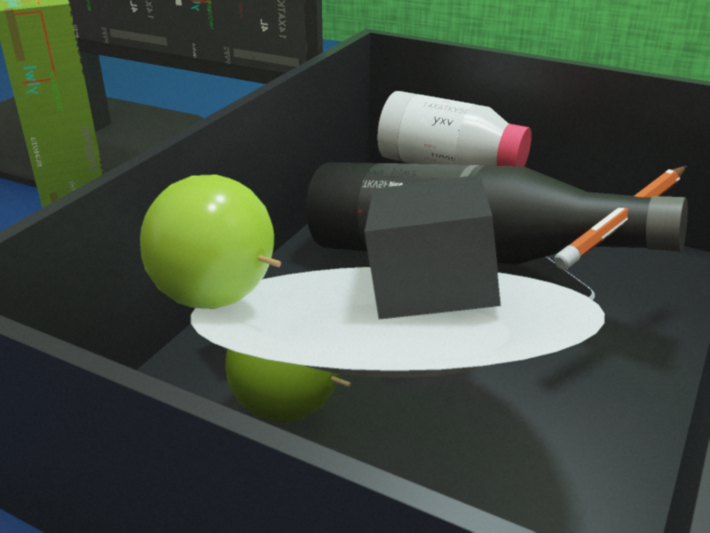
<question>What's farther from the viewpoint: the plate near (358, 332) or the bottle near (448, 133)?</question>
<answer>The bottle</answer>
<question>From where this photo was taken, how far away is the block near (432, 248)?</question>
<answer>35.2 centimetres</answer>
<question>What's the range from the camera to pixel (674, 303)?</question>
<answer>49.5 centimetres</answer>
